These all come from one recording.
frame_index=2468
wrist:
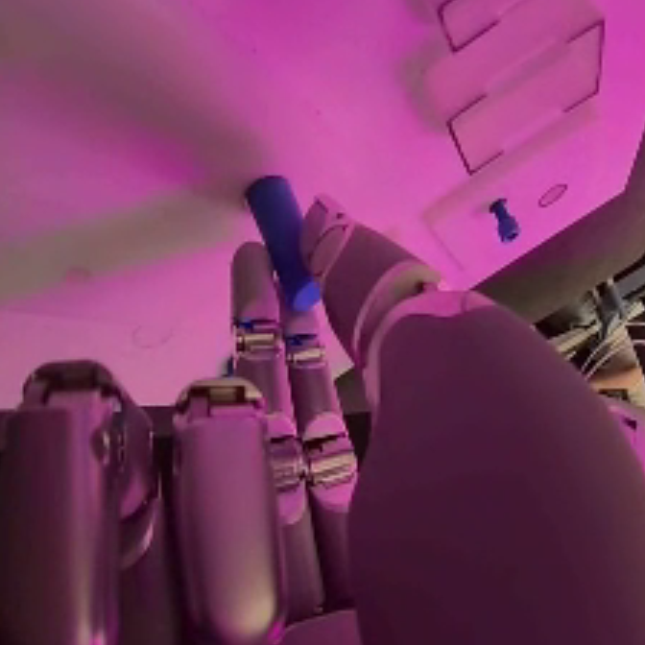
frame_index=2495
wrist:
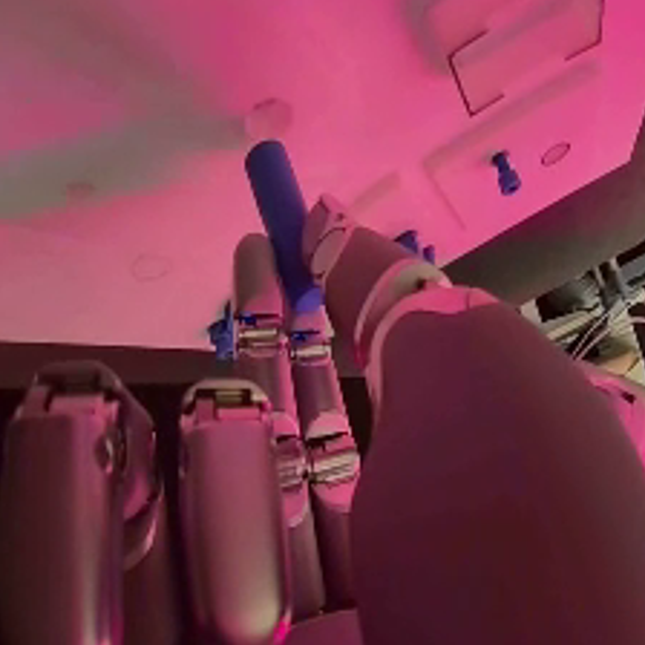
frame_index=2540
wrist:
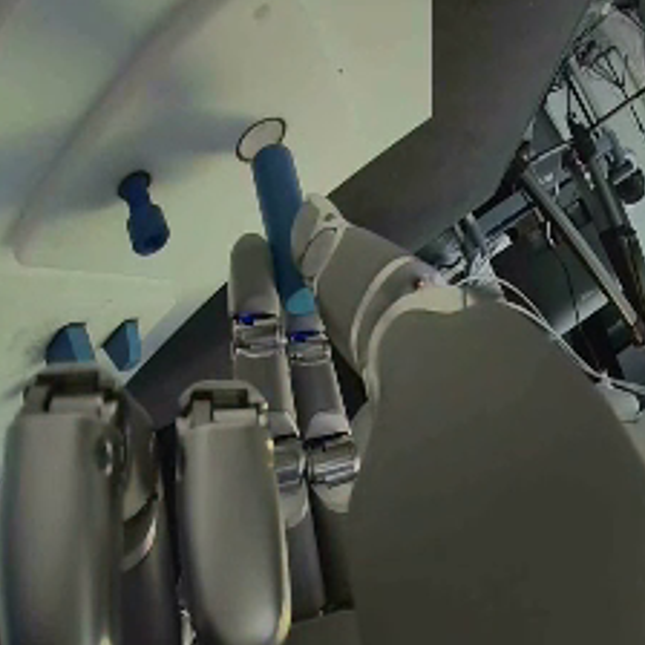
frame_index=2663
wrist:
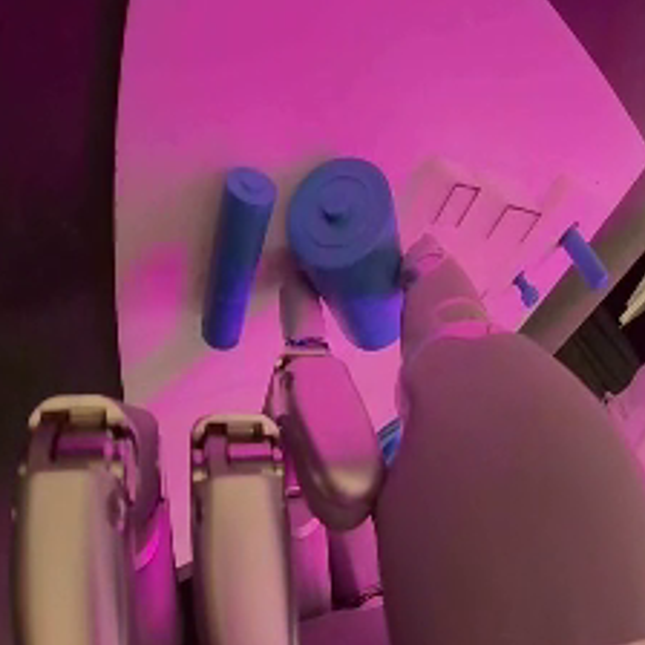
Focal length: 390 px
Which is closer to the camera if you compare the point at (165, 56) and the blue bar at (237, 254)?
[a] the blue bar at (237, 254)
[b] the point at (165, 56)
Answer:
b
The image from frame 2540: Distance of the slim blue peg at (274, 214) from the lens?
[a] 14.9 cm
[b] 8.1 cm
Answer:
a
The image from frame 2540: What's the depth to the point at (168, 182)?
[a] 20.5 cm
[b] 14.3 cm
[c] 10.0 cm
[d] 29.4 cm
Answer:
b
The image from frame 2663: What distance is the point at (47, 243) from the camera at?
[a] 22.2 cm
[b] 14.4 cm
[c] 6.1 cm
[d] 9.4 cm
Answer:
d
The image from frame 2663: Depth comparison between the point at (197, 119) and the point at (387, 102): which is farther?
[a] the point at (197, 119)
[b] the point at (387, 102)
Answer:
b
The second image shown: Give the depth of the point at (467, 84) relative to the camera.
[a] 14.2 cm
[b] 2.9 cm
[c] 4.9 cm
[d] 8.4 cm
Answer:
a
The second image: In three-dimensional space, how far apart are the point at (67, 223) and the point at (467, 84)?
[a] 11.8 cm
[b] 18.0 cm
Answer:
b
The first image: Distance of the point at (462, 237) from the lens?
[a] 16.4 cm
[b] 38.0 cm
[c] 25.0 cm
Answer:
c
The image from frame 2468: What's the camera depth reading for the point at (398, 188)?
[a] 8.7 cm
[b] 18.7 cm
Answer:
b
